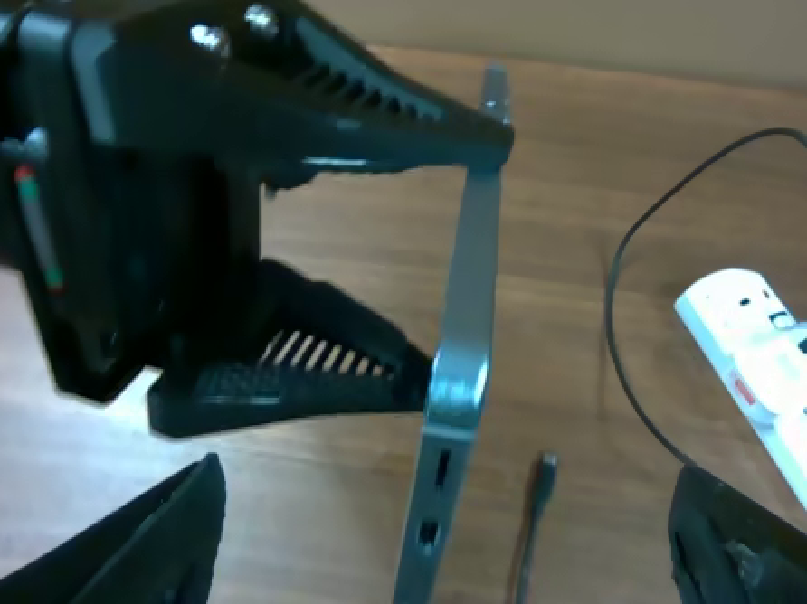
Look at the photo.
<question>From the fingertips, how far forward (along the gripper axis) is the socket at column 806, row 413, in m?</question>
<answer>0.234 m.</answer>
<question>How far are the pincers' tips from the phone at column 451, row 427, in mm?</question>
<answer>22 mm.</answer>
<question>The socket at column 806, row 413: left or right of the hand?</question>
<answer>Right.</answer>
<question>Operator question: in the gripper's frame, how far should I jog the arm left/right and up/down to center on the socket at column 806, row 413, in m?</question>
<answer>0.229 m right, 0.164 m down.</answer>
